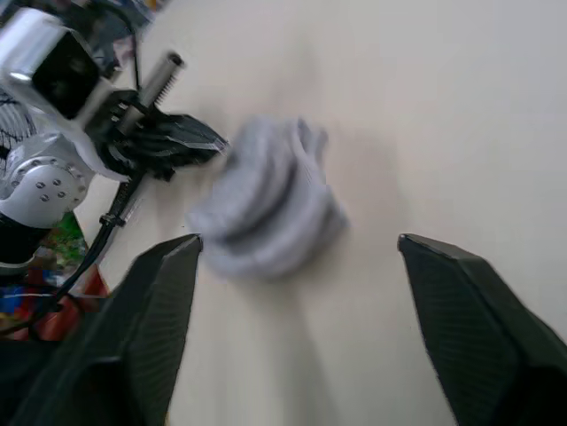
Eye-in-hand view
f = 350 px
Which one's further back, the spot at pixel (270, 218) or the spot at pixel (418, 221)? the spot at pixel (270, 218)
What is the distance between the camera and the spot at pixel (419, 211)? I need it in m. 0.142m
What's the length of the vector from the spot at pixel (284, 238) to the spot at pixel (314, 272)? I need it in m. 0.021m
How far are the spot at pixel (418, 221) and the spot at pixel (270, 218) from each other? I need it in m. 0.069m
From the camera, how far is the spot at pixel (314, 272)? I need it in m. 0.164m
Work out how far the spot at pixel (316, 69) is from the camera's viewpoint. I need it in m. 0.238m
Compute the depth of the spot at pixel (291, 398) in camera coordinates. I need it in m. 0.149m
